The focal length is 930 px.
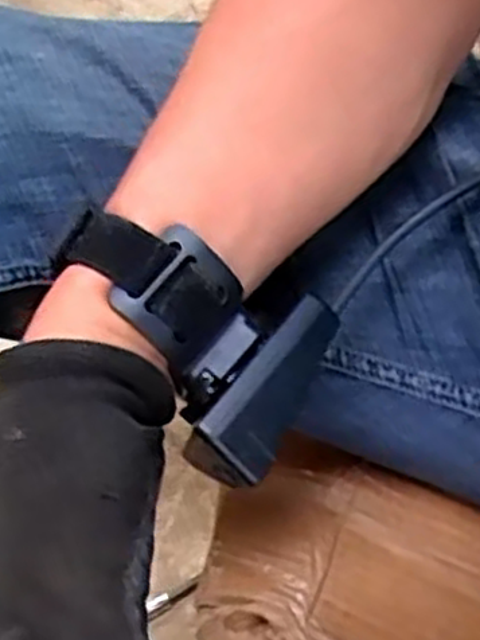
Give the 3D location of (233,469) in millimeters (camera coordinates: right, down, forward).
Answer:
(-2, 50, 312)

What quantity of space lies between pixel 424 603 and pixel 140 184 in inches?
9.11

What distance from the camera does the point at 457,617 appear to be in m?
0.41

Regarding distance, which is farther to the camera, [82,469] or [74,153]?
[74,153]

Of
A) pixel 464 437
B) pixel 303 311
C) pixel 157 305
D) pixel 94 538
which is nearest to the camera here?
pixel 94 538

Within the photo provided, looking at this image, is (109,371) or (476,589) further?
(476,589)

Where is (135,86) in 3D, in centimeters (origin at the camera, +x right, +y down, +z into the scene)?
(-4.2, -9.4, 36.9)

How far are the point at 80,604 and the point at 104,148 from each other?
0.589 ft

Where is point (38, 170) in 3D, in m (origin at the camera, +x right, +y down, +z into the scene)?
(-0.080, -0.059, 0.362)

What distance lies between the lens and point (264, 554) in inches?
16.45

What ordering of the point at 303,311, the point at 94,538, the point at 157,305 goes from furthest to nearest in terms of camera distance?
1. the point at 303,311
2. the point at 157,305
3. the point at 94,538

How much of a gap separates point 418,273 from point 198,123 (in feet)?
0.39

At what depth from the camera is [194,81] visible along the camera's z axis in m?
0.32

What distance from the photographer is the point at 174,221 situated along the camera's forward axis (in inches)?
11.74

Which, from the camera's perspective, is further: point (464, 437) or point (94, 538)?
point (464, 437)

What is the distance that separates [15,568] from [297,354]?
119 millimetres

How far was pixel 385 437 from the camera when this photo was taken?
0.40 m

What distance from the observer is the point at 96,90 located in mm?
364

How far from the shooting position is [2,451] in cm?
27.0

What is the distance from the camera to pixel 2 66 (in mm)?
361

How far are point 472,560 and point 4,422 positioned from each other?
9.80 inches

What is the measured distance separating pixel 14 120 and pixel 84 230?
8.6 cm

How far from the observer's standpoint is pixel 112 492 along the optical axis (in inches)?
10.53
